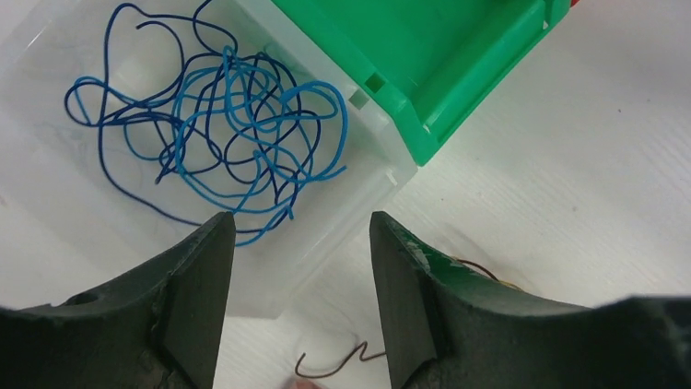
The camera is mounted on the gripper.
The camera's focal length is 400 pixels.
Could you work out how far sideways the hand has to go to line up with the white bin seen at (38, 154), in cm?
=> left by 11.2 cm
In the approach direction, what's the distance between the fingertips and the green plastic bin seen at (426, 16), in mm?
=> 147 mm
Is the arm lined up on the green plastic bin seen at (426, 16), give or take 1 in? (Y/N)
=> N
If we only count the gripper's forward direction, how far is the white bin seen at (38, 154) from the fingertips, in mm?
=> 32 mm
